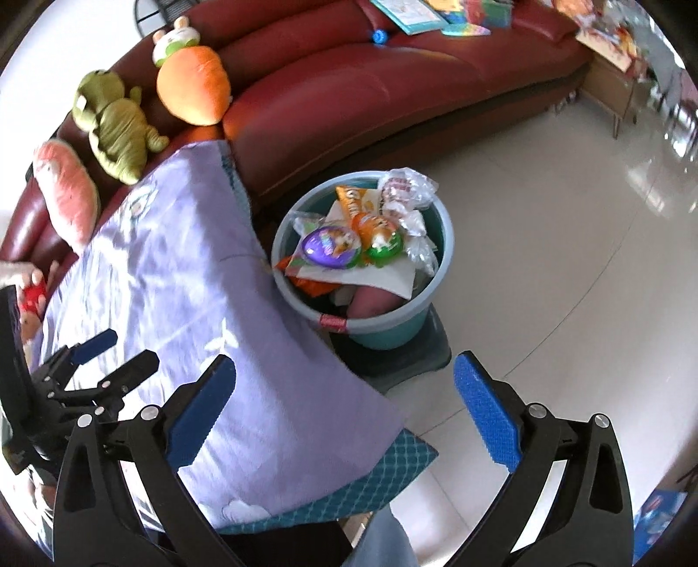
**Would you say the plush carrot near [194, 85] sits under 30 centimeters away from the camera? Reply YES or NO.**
NO

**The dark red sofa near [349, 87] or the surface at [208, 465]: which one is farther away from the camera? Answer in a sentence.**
Of the dark red sofa near [349, 87] and the surface at [208, 465], the one with the larger depth is the dark red sofa near [349, 87].

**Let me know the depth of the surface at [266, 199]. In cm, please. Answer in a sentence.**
Looking through the camera, the surface at [266, 199] is about 57.4 centimeters away.

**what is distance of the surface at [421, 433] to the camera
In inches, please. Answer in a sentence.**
The distance between the lens and the surface at [421, 433] is 22.7 inches.

